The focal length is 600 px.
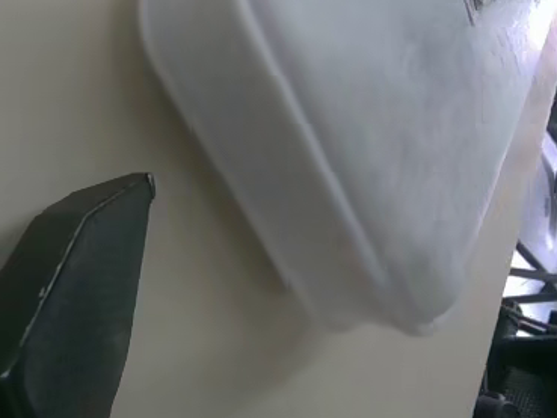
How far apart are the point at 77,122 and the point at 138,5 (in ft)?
0.072

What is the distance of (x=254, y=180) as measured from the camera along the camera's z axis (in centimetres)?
10.0

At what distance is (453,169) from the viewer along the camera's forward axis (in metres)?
0.116

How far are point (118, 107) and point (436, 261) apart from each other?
0.204 ft

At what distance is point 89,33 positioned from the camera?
9.2 centimetres

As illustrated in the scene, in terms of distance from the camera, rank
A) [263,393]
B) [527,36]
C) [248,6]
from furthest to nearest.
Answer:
[527,36] > [263,393] > [248,6]

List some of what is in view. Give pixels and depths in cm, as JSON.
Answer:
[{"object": "flat white rounded plastic case", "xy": [394, 74], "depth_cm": 9.9}]

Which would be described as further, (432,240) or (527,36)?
(527,36)

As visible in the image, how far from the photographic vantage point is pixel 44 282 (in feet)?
0.215

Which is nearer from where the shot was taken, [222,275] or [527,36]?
[222,275]

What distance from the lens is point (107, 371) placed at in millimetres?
79

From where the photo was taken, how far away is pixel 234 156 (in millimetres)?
99

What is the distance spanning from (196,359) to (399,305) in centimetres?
3.6

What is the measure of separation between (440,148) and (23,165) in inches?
2.84

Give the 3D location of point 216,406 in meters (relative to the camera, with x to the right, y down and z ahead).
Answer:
(-0.011, 0.034, 0.106)

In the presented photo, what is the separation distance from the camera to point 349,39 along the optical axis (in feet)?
0.298

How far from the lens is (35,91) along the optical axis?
87 millimetres

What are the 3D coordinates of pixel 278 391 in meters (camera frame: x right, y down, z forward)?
(0.000, 0.035, 0.119)
